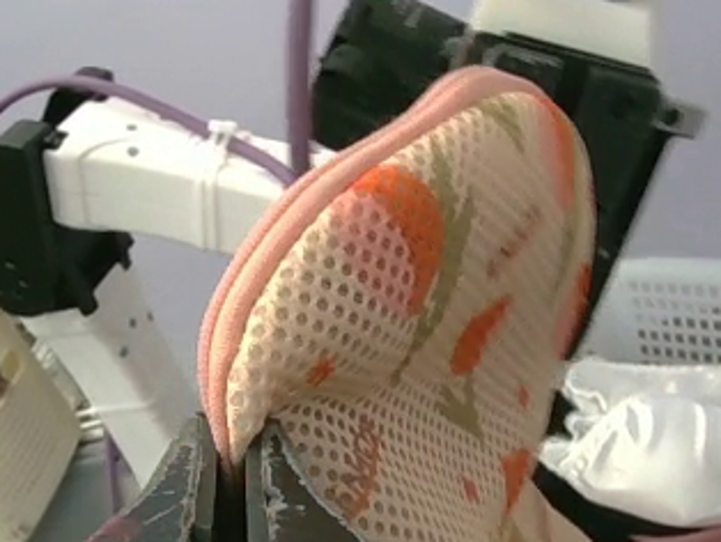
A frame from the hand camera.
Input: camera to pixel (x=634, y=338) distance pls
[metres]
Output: The depth is 0.755 metres.
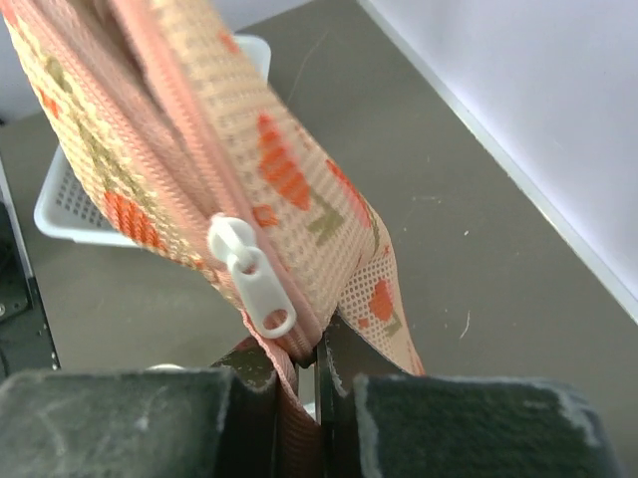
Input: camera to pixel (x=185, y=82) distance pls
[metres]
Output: The depth is 0.070 metres.
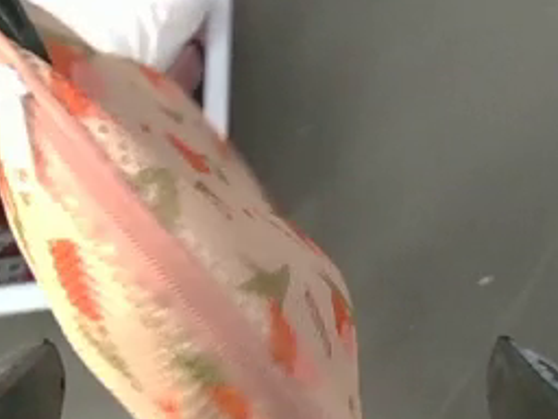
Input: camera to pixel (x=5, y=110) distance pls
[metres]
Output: The depth is 0.168 metres.
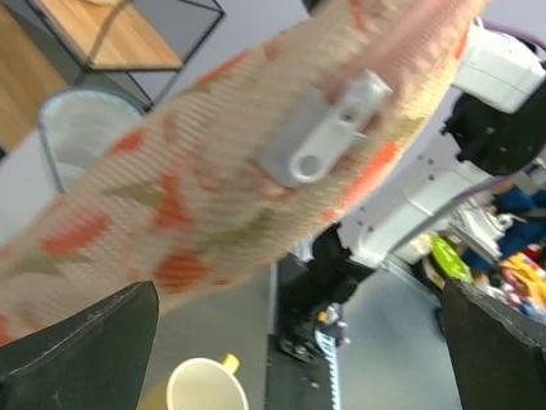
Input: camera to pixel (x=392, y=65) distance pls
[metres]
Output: The depth is 0.185 metres.
